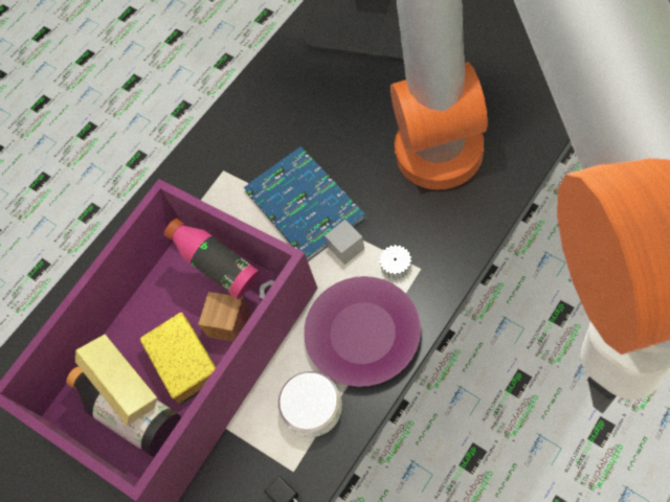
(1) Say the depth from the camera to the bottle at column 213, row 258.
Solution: 42.6 inches.
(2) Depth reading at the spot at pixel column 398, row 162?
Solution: 48.2 inches.
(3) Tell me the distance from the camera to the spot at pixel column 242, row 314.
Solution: 44.2 inches.
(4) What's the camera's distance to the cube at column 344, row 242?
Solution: 45.2 inches.
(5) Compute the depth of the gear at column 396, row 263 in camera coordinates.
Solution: 44.8 inches.
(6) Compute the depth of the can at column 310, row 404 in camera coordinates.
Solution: 41.3 inches.
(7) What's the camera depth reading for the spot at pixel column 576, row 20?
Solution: 17.6 inches.
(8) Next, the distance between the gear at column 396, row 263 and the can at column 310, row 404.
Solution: 9.6 inches.
